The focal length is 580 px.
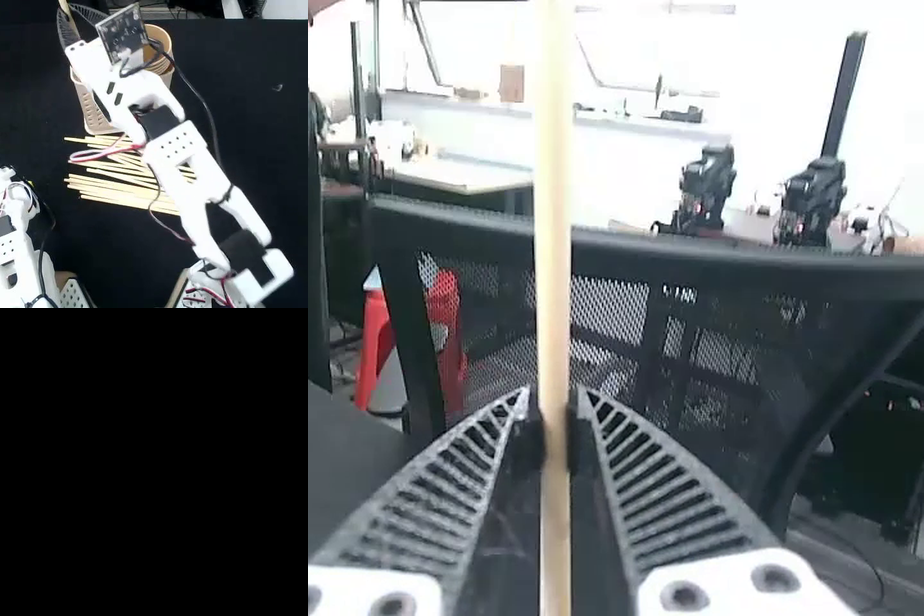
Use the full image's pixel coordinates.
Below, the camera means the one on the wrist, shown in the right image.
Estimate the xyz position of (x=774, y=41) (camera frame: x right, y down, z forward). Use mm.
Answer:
(491, -828, 1831)

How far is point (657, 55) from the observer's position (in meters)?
2.10

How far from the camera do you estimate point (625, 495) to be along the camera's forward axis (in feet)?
0.31

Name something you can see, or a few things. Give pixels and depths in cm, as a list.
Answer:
- red stool (437,334): 44.9 cm
- chopstick (554,192): 11.0 cm

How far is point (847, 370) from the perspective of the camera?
0.46m

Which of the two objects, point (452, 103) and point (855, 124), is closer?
point (855, 124)

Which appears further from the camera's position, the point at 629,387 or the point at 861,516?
the point at 861,516

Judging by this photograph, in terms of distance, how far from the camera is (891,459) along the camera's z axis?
1.53 metres

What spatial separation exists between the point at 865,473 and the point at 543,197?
1.66 metres

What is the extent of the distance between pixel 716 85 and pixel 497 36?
0.91 m

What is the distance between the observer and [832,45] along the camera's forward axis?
1.76m

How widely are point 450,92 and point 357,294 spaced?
1.01 meters

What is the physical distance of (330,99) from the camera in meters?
1.98

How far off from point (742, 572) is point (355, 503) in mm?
413

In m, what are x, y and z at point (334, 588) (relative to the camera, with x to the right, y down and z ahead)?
(-0.034, 0.034, 0.070)

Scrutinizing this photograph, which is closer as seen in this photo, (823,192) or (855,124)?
(823,192)

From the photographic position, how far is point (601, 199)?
228.6 cm

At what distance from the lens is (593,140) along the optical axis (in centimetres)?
224.8
